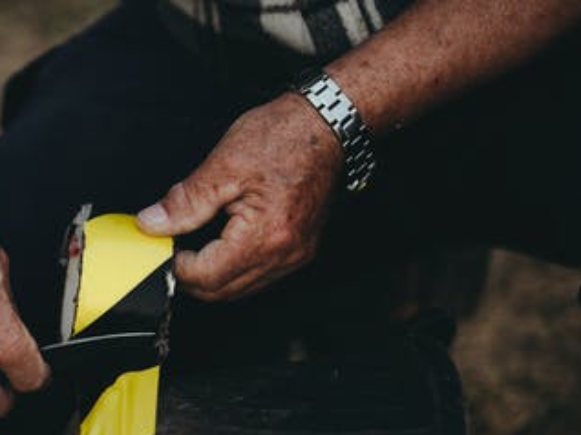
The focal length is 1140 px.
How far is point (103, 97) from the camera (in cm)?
69.5
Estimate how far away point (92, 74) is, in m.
0.72
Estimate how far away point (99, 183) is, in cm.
64.2
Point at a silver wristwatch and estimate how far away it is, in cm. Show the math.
Pixel: (342, 127)
Edge pixels: (316, 72), (368, 181)
Span in the image = sqrt((368 - 316)^2 + (181 - 72)^2) = 121 px
True span ≈ 6.0 cm
Depth = focal length * true span / span in the image = 1140 * 6.0 / 121 = 56.5 cm
